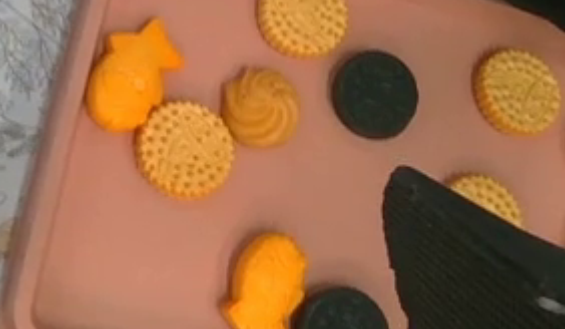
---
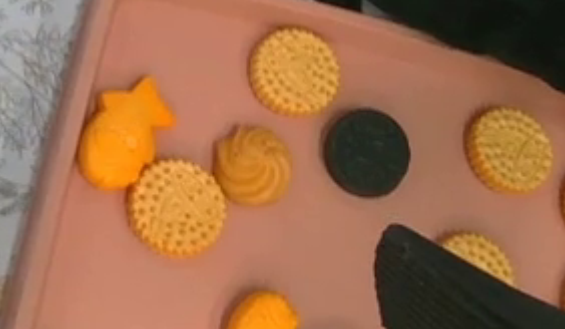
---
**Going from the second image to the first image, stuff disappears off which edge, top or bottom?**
top

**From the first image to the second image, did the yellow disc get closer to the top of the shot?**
no

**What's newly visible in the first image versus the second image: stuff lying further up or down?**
down

